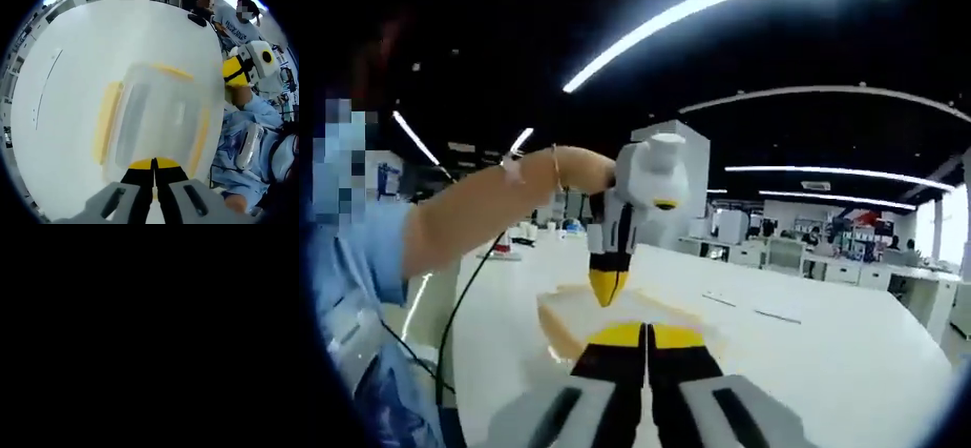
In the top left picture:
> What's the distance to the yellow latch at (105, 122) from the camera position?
About 4.5 inches
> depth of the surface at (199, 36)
About 10.0 inches
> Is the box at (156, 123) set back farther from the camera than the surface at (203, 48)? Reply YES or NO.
NO
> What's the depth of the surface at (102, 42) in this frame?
About 8.0 inches
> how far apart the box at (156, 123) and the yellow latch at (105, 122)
About 4.4 inches
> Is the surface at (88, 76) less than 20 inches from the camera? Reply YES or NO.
YES
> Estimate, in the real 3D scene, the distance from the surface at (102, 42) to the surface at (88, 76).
About 4.4 inches
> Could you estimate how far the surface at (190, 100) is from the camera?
About 8.6 inches
